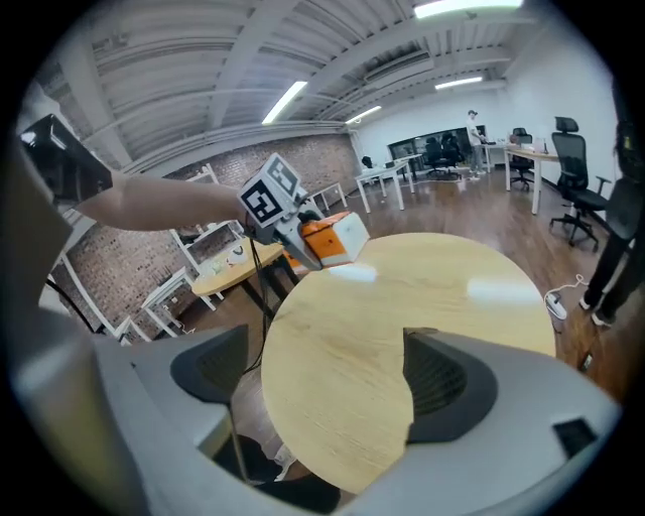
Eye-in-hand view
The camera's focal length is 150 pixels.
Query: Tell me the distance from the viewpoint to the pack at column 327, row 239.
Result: 0.24m
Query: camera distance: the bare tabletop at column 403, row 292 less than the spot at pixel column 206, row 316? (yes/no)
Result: yes
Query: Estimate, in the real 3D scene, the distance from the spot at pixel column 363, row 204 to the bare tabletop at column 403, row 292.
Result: 3.72m
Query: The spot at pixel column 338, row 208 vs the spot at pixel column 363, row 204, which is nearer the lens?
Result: the spot at pixel column 363, row 204
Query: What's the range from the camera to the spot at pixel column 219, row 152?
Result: 2.38m
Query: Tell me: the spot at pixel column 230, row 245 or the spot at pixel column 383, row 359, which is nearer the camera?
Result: the spot at pixel column 383, row 359
